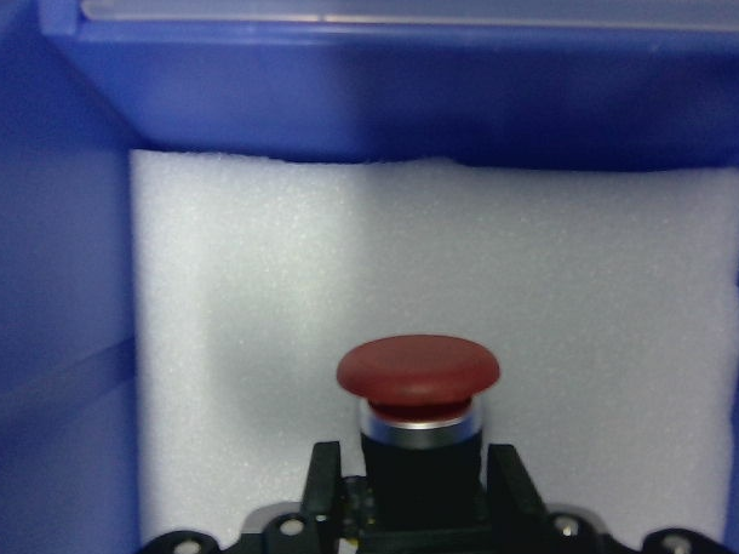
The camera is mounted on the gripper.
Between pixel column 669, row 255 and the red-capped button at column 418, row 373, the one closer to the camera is the red-capped button at column 418, row 373.
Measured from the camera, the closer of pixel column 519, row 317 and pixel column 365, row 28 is pixel column 365, row 28.
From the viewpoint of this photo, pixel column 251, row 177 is 154 mm away.
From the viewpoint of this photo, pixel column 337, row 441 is 155 mm away.
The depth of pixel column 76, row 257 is 133 mm.
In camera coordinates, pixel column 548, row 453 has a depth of 163 mm.
